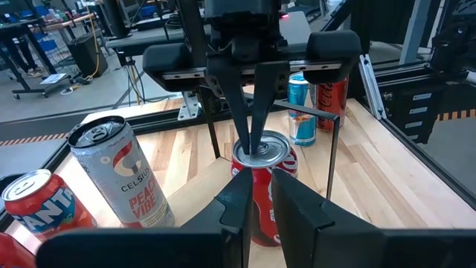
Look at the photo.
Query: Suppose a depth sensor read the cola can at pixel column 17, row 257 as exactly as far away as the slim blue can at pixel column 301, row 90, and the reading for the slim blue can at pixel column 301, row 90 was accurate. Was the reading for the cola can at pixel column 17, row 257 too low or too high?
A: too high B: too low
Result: A
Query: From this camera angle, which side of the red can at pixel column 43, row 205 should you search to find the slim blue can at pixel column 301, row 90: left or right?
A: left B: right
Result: B
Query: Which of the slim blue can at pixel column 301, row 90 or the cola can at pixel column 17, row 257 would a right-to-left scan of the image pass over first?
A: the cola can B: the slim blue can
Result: B
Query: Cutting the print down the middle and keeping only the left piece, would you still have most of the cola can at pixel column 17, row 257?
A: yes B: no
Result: A
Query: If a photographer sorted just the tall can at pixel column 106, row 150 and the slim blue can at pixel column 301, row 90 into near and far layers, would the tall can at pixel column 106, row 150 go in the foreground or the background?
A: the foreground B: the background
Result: A
